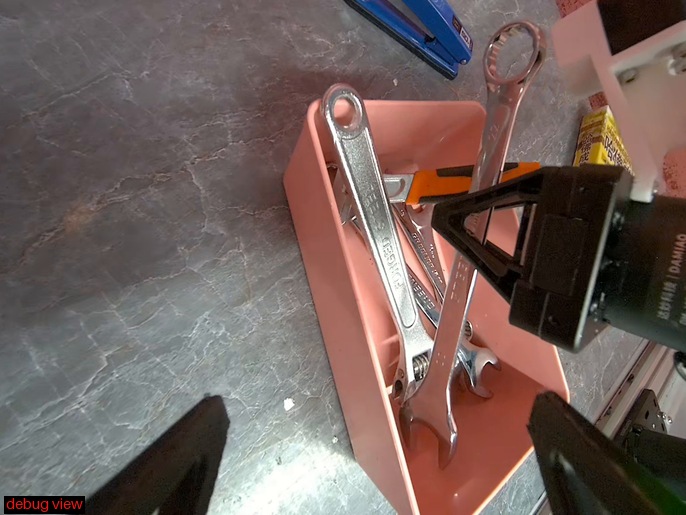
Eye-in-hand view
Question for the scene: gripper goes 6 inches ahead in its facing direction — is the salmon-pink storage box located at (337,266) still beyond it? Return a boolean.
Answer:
false
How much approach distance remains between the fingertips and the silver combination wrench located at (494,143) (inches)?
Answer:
4.8 inches
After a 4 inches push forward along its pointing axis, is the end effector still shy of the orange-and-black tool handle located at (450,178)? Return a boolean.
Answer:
true
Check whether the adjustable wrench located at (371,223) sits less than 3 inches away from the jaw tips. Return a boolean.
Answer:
false
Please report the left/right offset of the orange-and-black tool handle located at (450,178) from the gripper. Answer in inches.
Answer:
right by 2.1 inches
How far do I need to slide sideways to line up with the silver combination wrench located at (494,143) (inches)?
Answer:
right by 2.6 inches
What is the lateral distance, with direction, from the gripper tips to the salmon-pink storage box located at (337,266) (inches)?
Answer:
left by 0.9 inches
